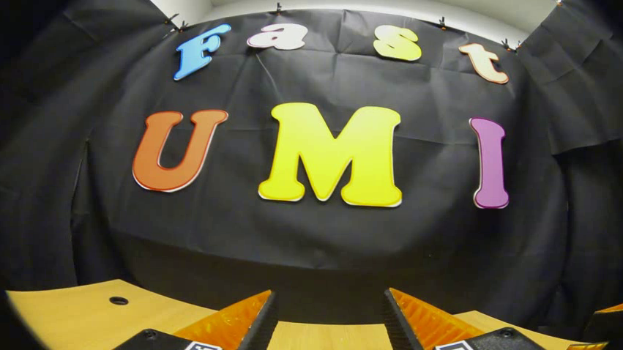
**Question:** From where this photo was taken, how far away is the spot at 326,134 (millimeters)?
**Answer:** Around 614 mm.

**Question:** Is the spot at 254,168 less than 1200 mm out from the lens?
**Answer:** Yep

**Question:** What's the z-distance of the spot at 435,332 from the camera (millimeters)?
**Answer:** Estimated at 72 mm.

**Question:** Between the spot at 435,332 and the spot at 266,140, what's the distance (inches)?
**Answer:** ~23.3 in

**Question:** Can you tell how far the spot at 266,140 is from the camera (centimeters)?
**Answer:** It's about 60.6 cm away.

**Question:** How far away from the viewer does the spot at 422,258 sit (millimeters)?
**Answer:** About 519 mm from the camera.

